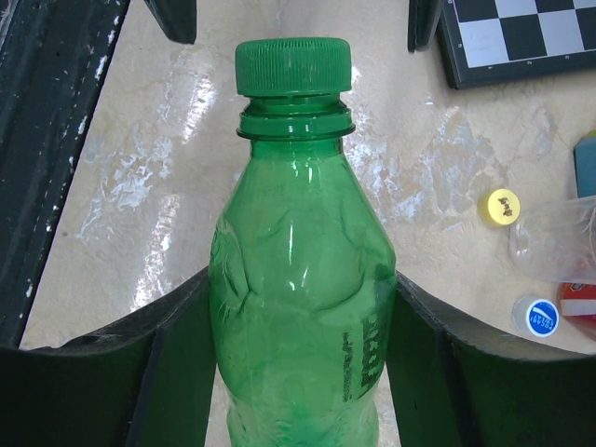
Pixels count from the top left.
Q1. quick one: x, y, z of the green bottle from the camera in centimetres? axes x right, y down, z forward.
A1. (-0.1, 0.9, 9.4)

